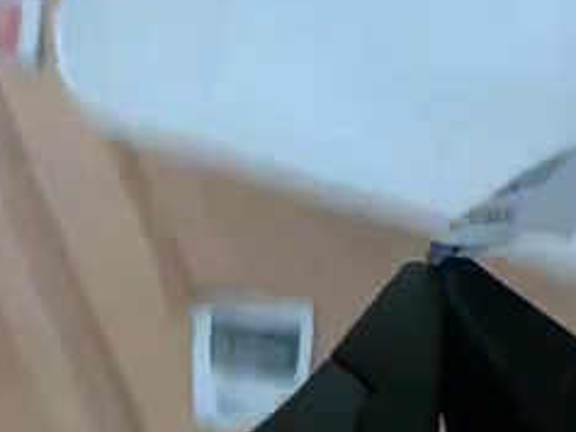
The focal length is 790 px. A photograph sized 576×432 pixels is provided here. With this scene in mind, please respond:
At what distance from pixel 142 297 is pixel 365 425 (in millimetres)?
264

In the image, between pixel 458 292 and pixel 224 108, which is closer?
pixel 458 292

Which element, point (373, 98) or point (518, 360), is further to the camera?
point (373, 98)

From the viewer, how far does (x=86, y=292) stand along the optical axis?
0.33m

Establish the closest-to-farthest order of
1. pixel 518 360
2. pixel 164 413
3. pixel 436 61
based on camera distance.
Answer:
pixel 518 360
pixel 436 61
pixel 164 413

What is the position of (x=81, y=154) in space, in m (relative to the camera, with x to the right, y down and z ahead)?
(-0.082, -0.025, 0.320)

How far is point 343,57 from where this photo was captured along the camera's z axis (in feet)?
0.89

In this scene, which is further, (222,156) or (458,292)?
(222,156)

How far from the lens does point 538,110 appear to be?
9.75 inches

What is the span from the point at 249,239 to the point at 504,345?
0.22m

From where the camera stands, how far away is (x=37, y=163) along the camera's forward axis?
33.0cm

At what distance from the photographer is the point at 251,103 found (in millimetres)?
288

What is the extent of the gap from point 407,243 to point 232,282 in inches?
2.76

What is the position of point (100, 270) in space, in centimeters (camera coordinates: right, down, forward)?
(-7.4, 2.1, 32.4)

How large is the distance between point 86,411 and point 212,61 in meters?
0.15

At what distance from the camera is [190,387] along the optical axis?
31.5 centimetres

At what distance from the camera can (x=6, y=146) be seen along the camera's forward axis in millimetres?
335

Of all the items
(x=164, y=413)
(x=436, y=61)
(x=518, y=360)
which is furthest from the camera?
(x=164, y=413)

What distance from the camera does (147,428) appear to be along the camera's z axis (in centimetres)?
32.7

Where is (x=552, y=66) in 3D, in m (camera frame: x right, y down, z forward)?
(0.085, -0.048, 0.244)

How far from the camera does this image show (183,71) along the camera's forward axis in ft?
0.97

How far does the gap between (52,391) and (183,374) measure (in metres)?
0.07

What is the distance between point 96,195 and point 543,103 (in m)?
0.18
